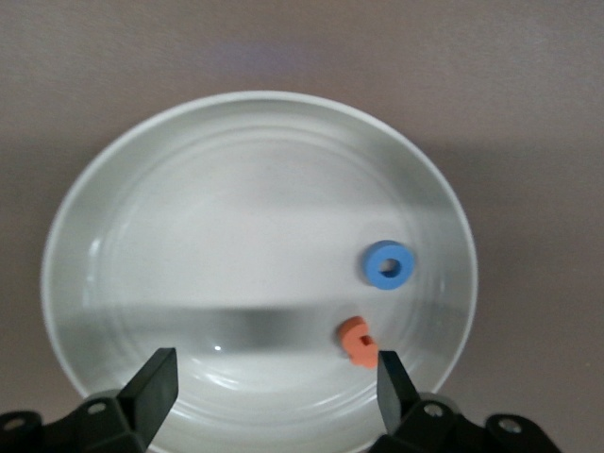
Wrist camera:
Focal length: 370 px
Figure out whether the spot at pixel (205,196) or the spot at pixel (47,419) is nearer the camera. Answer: the spot at pixel (205,196)
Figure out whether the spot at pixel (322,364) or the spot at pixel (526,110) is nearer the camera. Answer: the spot at pixel (526,110)
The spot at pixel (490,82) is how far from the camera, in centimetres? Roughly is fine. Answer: 17 cm
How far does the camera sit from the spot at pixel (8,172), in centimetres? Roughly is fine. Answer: 16 cm
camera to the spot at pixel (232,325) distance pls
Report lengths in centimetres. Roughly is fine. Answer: 19 cm
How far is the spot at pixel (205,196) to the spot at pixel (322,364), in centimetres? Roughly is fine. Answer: 11 cm
